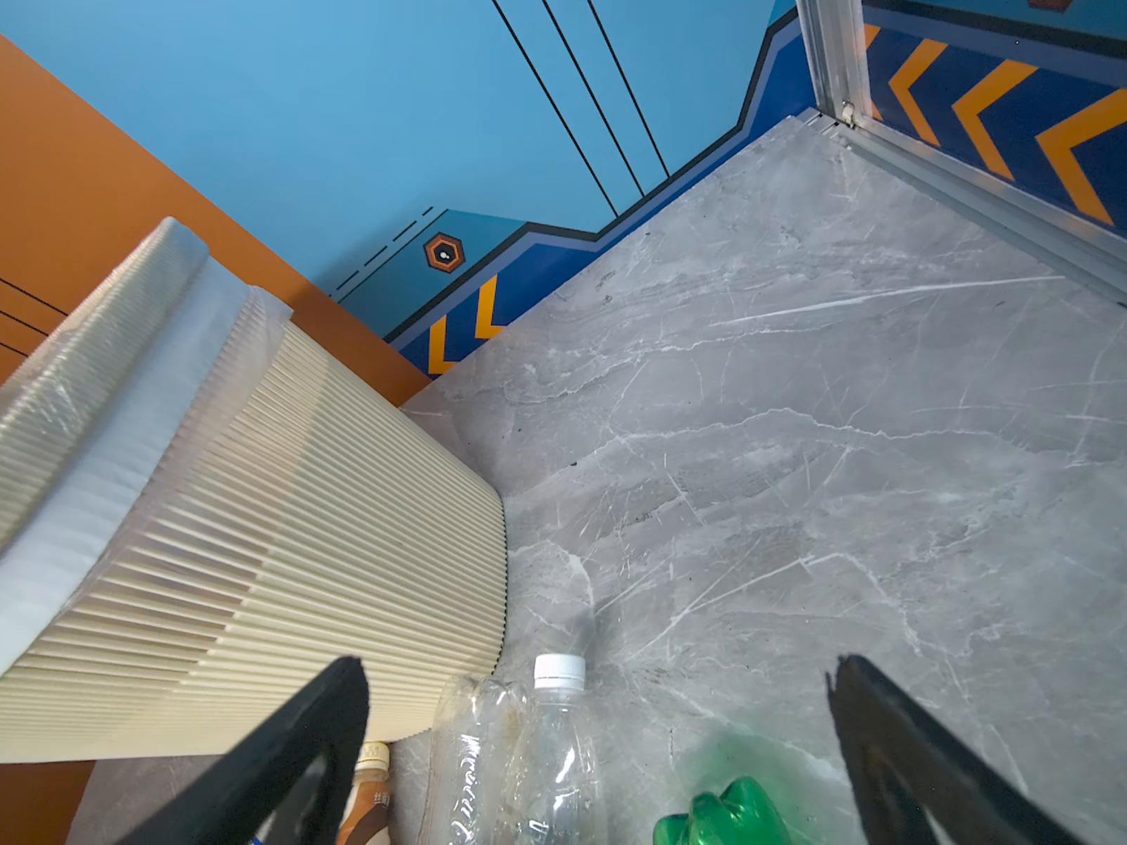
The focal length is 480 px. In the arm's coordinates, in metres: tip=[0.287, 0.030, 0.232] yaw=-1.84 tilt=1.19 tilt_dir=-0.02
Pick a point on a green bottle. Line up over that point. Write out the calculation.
Green bottle: at (733, 820)
Where the gripper would land: (814, 749)
Error right in the picture ≈ -0.034 m
Error up in the picture ≈ -0.025 m
Picture right, in the arm's axes = (cos(yaw), sin(yaw)) = (cos(-1.84), sin(-1.84)) = (-0.266, -0.964)
Picture up, in the arm's axes = (-sin(yaw), cos(yaw)) = (0.964, -0.266)
Move = error right × picture right + error up × picture up = -0.034 × (-0.266, -0.964) + (-0.025) × (0.964, -0.266) = (-0.015, 0.039) m
Target = tip + move = (0.287, 0.030) + (-0.015, 0.039) = (0.272, 0.069) m
Distance to move = √((-0.015)² + 0.039²) = 0.042 m
Already lined up (within 0.02 m)? 0.042 ≥ 0.02, so no
